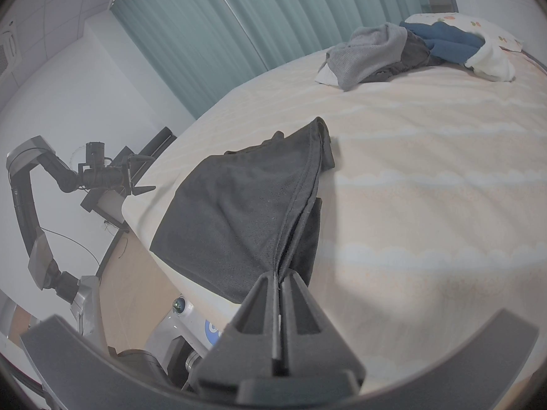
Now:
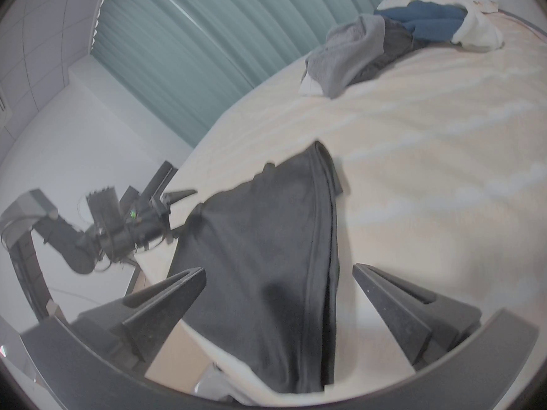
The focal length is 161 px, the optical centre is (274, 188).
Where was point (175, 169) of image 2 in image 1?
[174, 136]
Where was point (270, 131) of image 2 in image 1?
[282, 109]
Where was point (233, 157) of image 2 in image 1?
[241, 127]
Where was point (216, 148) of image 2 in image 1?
[222, 119]
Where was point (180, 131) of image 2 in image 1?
[186, 99]
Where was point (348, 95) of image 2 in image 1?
[360, 90]
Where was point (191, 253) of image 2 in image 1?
[189, 202]
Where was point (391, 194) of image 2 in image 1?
[382, 168]
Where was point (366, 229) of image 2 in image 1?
[358, 191]
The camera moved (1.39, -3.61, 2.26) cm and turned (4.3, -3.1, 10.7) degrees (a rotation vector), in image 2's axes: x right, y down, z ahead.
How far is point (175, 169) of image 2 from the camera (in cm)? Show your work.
In image 1: (174, 136)
Lens distortion: too large to triangulate
Depth ~ 232.6 cm
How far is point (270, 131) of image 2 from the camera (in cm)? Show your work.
In image 1: (282, 109)
Lens distortion: small
Without the rotation = (282, 109) rotated by (-4.3, 3.1, -10.7) degrees = (277, 122)
Parallax in y = 122 - 131 = -9 px, too small to triangulate
Depth ~ 36.3 cm
